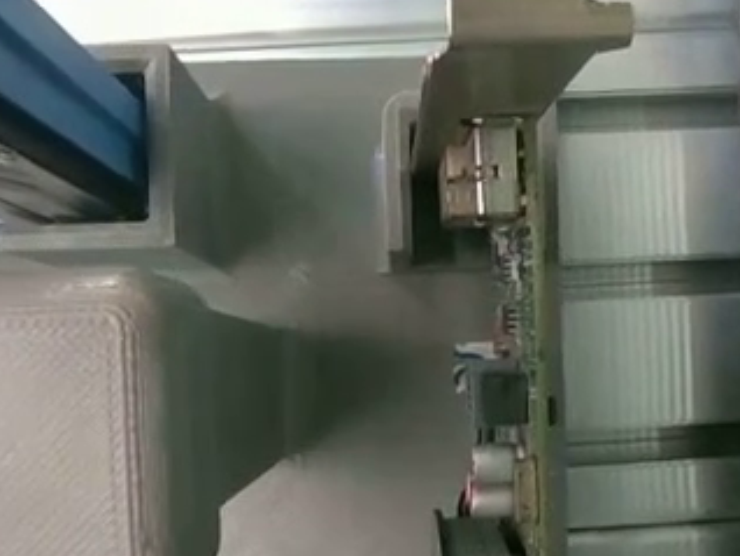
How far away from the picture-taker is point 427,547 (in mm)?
208

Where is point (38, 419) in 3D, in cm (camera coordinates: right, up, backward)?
(-2.5, -1.1, -7.2)

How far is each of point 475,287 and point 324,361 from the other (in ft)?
0.128

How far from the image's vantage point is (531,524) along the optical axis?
0.132 metres

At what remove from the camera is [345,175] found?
8.54 inches

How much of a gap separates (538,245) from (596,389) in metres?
0.093

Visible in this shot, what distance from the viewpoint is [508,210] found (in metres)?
0.135

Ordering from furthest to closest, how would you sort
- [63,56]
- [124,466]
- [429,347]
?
[429,347] > [63,56] > [124,466]

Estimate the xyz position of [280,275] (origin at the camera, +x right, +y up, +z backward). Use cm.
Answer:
(-2.0, 0.0, -21.5)

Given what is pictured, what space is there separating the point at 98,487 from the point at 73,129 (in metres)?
0.090

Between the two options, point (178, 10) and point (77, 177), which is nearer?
point (77, 177)

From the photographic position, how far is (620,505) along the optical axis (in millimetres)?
211

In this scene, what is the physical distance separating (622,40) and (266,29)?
144 mm

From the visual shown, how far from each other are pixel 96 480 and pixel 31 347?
0.037 feet

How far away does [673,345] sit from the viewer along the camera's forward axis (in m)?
0.214

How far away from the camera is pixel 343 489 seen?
0.690 feet

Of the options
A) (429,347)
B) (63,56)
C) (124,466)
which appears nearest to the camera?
(124,466)

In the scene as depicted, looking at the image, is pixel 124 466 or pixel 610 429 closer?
pixel 124 466

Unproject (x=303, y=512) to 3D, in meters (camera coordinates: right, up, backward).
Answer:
(-0.015, -0.055, -0.210)

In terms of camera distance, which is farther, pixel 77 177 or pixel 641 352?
pixel 641 352

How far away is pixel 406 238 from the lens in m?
0.178

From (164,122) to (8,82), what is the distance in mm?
54

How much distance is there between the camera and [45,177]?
14.8 centimetres
